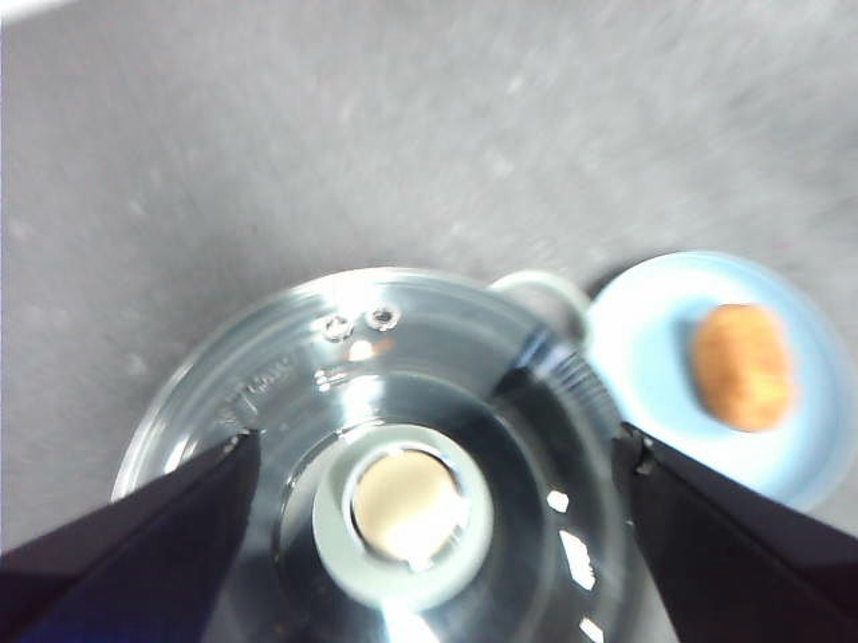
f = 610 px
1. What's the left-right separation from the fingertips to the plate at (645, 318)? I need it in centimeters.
right 15.9 cm
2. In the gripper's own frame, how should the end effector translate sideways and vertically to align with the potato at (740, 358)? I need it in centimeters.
right 20.2 cm, then down 9.5 cm
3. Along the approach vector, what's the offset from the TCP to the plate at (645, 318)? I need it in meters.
roughly 0.328 m
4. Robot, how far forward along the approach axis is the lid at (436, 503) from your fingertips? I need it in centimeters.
roughly 7.9 cm
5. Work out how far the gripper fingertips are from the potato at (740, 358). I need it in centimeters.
roughly 34.3 cm
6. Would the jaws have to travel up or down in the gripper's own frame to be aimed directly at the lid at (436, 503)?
down
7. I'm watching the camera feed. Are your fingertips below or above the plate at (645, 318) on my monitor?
below
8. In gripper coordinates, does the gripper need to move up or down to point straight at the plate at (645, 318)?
down
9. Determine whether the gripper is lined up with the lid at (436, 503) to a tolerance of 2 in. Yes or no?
no
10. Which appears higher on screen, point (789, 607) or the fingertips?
the fingertips
